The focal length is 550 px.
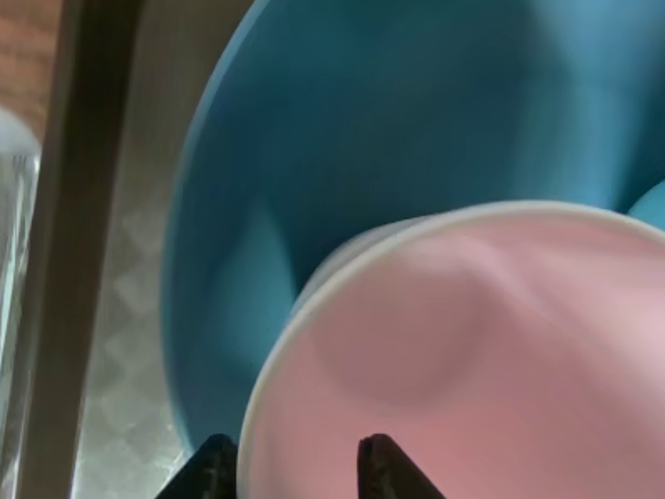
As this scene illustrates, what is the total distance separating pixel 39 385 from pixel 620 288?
0.470 feet

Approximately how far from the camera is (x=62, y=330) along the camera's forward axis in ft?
0.48

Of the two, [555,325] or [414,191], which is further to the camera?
[414,191]

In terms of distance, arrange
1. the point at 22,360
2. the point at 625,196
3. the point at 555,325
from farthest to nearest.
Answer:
the point at 625,196 → the point at 22,360 → the point at 555,325

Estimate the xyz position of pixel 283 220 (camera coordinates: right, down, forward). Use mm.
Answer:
(-12, -7, 137)

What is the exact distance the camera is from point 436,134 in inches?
5.98

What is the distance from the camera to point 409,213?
0.15 metres

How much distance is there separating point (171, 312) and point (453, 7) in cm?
10.0

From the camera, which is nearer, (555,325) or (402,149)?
(555,325)

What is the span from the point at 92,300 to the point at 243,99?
0.251 feet

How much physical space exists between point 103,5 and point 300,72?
64mm

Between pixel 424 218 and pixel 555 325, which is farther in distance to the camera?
pixel 424 218

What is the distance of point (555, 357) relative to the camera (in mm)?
115

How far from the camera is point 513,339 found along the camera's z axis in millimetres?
122

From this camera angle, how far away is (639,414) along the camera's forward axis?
102 millimetres

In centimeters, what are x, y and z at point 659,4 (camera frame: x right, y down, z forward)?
(8.4, -6.3, 14.8)

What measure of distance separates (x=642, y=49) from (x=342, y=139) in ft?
0.28

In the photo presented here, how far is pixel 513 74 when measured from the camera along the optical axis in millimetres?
152

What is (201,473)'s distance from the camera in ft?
0.24

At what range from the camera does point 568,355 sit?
113mm

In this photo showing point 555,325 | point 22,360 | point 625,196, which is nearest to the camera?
point 555,325

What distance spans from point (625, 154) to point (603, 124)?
0.034ft

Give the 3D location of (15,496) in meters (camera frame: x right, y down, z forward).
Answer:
(-0.089, 0.070, 0.144)
